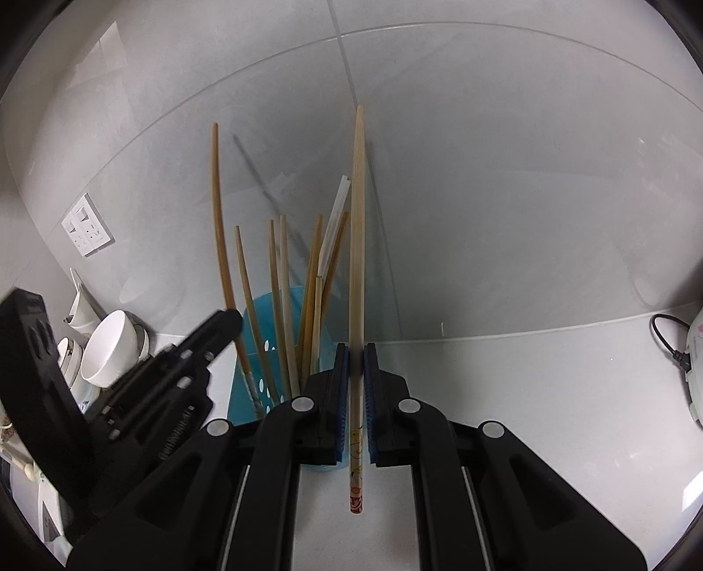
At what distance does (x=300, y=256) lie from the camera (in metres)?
0.257

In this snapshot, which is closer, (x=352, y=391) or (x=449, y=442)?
(x=449, y=442)

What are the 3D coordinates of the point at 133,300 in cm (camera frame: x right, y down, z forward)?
(-42.5, 2.7, 37.9)

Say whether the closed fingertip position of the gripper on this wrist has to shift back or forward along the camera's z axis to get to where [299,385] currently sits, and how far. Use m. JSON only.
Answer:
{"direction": "forward", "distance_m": 0.086}

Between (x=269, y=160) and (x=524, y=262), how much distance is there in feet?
0.807

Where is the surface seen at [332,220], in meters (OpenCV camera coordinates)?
(-0.020, -0.050, 0.201)

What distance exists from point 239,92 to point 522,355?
39.8cm

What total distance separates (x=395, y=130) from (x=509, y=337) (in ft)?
0.932

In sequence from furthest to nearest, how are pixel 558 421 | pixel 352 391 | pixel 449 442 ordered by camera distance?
pixel 558 421 → pixel 352 391 → pixel 449 442

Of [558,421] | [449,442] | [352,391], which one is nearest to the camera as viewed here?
[449,442]

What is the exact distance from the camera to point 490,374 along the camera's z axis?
0.283m

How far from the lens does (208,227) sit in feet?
0.798

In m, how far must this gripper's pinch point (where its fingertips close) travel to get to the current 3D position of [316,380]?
0.037

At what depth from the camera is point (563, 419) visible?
21.5 centimetres

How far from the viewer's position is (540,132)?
13.9 cm

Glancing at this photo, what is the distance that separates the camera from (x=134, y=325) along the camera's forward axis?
0.439m

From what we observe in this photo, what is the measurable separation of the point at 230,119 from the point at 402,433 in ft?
0.737

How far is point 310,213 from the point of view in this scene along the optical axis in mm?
221

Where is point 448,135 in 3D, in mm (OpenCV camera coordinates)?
(62, -105, 159)

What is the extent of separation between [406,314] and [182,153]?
0.287 meters

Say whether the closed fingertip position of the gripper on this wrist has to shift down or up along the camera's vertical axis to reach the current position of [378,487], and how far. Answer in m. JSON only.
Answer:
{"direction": "down", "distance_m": 0.172}

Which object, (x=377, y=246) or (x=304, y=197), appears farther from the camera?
(x=377, y=246)

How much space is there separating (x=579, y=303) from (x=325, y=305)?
0.996ft

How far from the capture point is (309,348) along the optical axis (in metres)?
0.209

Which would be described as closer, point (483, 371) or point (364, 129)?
point (364, 129)

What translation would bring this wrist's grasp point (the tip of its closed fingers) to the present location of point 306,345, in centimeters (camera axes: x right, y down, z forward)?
(-4.3, 1.1, 8.0)

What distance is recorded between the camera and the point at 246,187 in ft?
0.679
